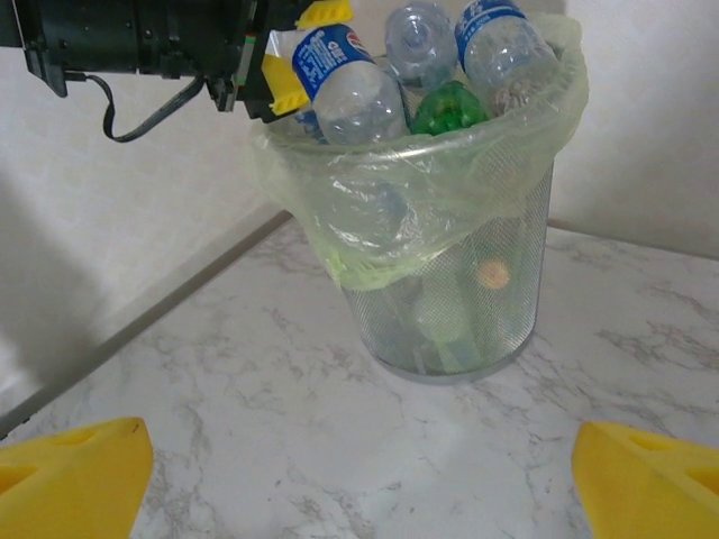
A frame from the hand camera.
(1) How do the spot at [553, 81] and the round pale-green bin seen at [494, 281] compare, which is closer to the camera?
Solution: the spot at [553, 81]
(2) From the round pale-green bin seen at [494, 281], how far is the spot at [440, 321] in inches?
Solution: 2.4 inches
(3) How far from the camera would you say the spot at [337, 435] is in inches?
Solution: 18.0 inches
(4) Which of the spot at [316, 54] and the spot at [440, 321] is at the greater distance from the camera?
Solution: the spot at [440, 321]
